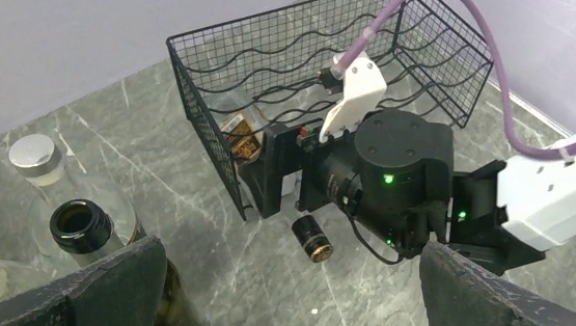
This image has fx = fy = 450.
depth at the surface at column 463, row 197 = 0.36 m
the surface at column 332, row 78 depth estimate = 0.39 m
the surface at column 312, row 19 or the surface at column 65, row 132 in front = the surface at column 65, row 132
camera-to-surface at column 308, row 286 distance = 0.52 m
